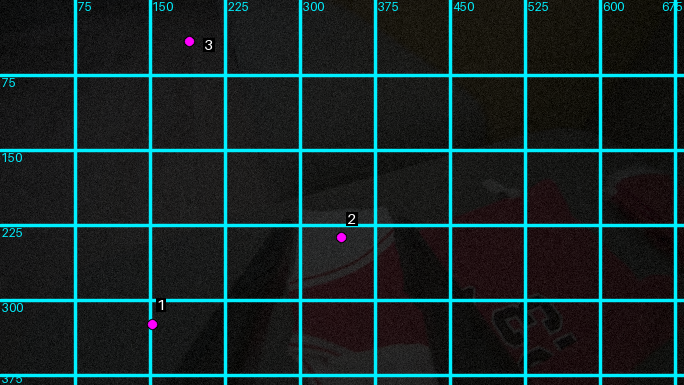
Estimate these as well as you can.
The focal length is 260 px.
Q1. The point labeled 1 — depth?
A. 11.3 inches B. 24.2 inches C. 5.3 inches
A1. A.

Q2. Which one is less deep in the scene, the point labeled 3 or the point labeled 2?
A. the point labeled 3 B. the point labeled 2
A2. B.

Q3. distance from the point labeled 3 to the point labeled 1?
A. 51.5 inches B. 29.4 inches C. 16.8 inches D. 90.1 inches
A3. D.

